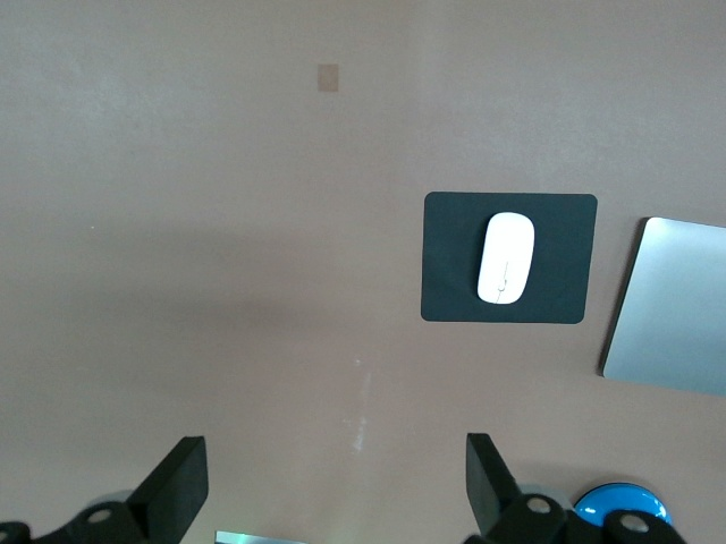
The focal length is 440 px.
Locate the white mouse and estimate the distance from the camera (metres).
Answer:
(505, 258), 0.535 metres

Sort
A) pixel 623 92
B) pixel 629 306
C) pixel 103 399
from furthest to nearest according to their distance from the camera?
pixel 103 399 > pixel 629 306 > pixel 623 92

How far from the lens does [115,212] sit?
1.806 feet

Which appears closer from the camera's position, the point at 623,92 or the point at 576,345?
the point at 623,92

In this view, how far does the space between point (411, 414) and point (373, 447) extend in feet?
0.239

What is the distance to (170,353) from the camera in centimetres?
59.1

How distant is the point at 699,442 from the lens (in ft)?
1.955

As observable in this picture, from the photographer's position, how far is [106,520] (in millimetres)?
102

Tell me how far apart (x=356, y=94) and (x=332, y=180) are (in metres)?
0.103

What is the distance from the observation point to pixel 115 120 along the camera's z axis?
1.724 feet

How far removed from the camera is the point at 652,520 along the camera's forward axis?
9.4 cm

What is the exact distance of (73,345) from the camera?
593mm

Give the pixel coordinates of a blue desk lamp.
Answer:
[618,504]

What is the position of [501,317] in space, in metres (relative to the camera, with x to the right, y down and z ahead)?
(0.174, 0.053, 0.566)

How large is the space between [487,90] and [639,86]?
0.569 feet

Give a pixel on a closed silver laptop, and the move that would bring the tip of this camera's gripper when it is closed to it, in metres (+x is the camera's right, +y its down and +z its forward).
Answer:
(675, 306), offset (0.399, -0.025, 0.384)

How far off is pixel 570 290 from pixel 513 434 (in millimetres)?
213

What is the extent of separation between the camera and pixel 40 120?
529mm

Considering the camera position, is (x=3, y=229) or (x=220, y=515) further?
(x=220, y=515)

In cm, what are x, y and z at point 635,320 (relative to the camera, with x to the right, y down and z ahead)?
(34.2, 5.5, 55.4)
